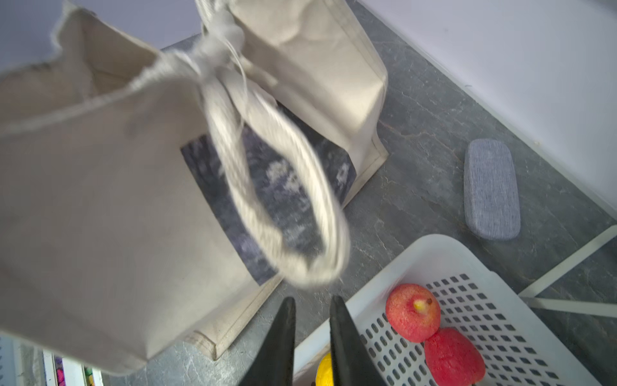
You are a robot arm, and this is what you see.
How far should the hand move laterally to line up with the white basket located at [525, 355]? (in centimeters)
right 20.1
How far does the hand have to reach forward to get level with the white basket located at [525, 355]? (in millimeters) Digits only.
49
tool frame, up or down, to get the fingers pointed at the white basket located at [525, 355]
down
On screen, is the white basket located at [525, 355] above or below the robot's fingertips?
below
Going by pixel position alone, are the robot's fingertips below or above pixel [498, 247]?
below
